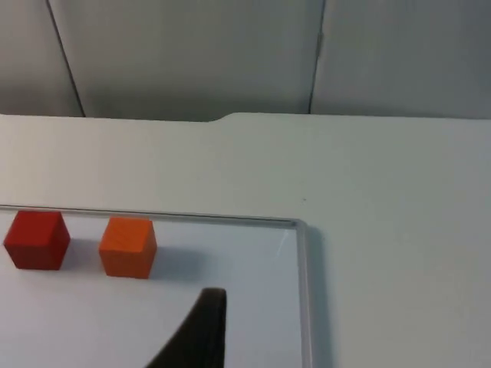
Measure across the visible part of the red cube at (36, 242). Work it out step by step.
Real size ~ 6.7 cm
Endpoints: (36, 211), (36, 269)
Apparent size = 269 - 211 = 58 px
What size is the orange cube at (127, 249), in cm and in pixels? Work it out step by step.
Real size ~ 6.8 cm
Endpoints: (125, 276), (130, 218)
Apparent size = sqrt((130 - 125)**2 + (276 - 218)**2) = 58 px
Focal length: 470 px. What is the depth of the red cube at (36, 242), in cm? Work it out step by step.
Depth = focal length * real size / apparent size = 470 * 6.7 / 58 = 54.3 cm
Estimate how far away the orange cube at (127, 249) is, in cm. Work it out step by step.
Depth = focal length * real size / apparent size = 470 * 6.8 / 58 = 55.1 cm
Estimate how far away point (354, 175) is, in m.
0.67
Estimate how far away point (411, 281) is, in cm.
54.9
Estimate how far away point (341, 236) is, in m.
0.59
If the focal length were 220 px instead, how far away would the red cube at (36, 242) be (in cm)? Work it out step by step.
Depth = focal length * real size / apparent size = 220 * 6.7 / 58 = 25.4 cm
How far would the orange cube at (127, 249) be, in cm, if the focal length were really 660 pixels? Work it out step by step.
Depth = focal length * real size / apparent size = 660 * 6.8 / 58 = 77.4 cm
